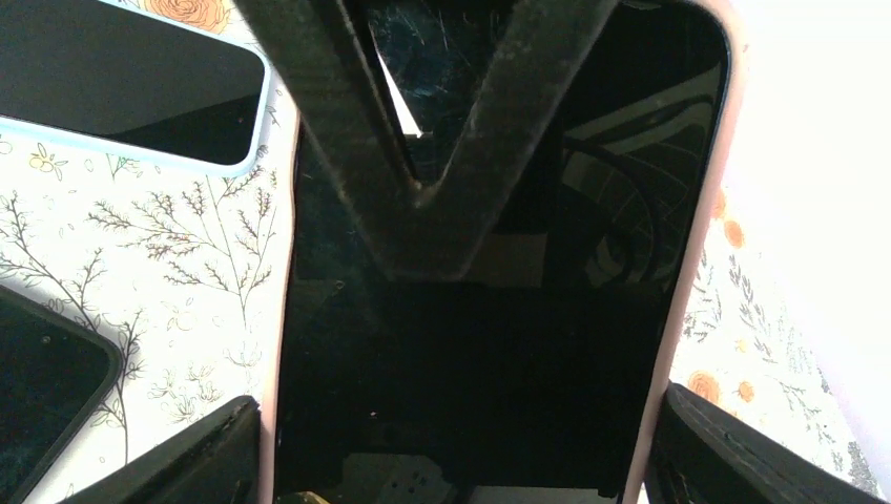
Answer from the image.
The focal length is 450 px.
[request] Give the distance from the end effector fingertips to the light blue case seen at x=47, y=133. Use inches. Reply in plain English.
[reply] From the end effector fingertips to the light blue case seen at x=47, y=133 it is 8.9 in.
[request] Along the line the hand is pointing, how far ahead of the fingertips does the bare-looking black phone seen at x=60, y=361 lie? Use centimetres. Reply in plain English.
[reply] Along the gripper's pointing direction, the bare-looking black phone seen at x=60, y=361 lies ahead of the fingertips by 7.1 cm.
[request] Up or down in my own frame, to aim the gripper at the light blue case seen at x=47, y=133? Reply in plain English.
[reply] To aim directly at the light blue case seen at x=47, y=133, the end effector must shift, in its own frame, up.
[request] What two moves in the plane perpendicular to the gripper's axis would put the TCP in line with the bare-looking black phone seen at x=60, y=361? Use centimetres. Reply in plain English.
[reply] Aligning the claw with the bare-looking black phone seen at x=60, y=361 in the end effector's frame takes 16.3 cm left and 4.6 cm down.
